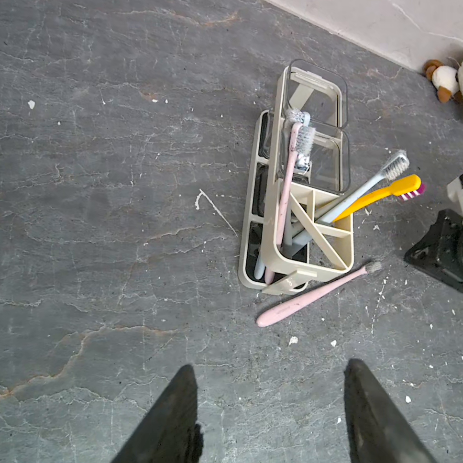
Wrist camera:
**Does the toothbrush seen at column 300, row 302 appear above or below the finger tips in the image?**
In the image, the toothbrush seen at column 300, row 302 is above the finger tips.

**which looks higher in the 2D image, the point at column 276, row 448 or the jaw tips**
The jaw tips are higher in the 2D image.

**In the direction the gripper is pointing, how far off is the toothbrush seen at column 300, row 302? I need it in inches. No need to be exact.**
About 9 inches along the axis.

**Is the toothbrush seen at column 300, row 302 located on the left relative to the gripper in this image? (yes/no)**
no

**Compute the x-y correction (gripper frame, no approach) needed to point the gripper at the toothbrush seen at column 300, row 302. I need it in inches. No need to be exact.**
It's 1 inch to the right and 7 inches down.

